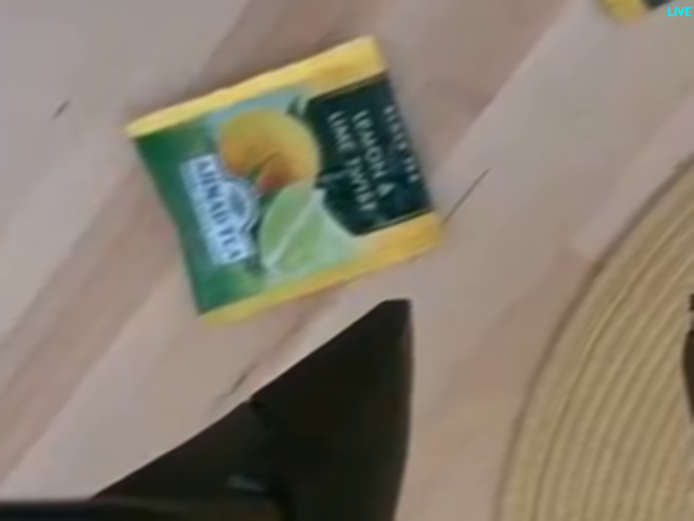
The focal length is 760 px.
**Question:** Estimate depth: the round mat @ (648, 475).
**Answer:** Approx. 9.0 inches

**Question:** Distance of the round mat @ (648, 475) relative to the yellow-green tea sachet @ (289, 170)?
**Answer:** Approx. 5.7 inches

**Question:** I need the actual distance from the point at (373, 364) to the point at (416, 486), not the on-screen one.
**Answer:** Approx. 6.5 inches

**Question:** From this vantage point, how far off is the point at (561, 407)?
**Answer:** Approx. 9.1 inches

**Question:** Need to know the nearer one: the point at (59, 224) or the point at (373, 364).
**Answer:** The point at (373, 364)

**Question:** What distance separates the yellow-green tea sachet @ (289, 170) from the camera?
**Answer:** Approx. 9.0 inches

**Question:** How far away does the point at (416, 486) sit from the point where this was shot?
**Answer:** Approx. 9.4 inches

